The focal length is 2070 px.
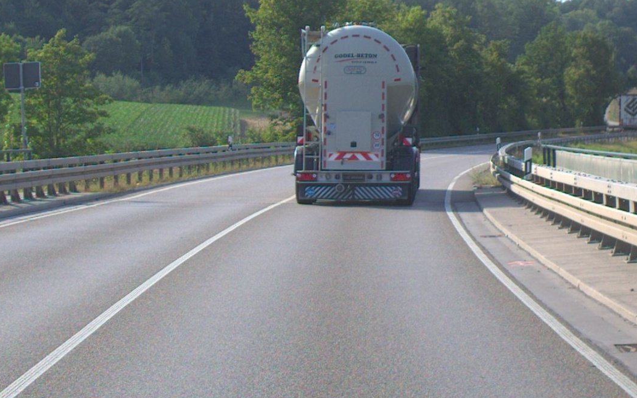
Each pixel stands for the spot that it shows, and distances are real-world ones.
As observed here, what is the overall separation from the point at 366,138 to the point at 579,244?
16393 mm

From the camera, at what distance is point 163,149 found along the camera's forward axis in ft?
193

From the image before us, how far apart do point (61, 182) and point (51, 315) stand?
26.0 metres

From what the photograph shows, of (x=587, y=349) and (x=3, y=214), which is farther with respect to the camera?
(x=3, y=214)

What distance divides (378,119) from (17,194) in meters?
7.63

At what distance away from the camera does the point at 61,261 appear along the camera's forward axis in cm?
2460

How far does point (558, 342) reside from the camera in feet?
51.4

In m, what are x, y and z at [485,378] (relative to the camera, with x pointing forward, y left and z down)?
(13.20, -1.06, 1.13)

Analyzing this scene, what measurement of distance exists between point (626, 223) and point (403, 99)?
19675mm

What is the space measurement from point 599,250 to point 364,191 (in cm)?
1774

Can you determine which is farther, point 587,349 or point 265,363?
point 587,349

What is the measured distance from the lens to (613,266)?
2258 cm

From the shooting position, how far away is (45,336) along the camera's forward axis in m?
15.5

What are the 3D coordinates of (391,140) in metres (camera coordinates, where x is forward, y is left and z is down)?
(42.42, -1.50, -1.20)

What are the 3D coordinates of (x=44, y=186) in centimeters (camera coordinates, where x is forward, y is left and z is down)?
(4307, 571, -25)

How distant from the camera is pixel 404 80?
4253 centimetres

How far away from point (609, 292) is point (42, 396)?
866 cm

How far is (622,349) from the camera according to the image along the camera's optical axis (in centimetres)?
1509

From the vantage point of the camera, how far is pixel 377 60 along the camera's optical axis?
42.9 meters

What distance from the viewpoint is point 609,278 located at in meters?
20.9

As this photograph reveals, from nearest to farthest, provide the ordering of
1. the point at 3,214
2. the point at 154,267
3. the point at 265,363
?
the point at 265,363, the point at 154,267, the point at 3,214

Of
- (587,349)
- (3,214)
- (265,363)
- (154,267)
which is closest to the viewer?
(265,363)
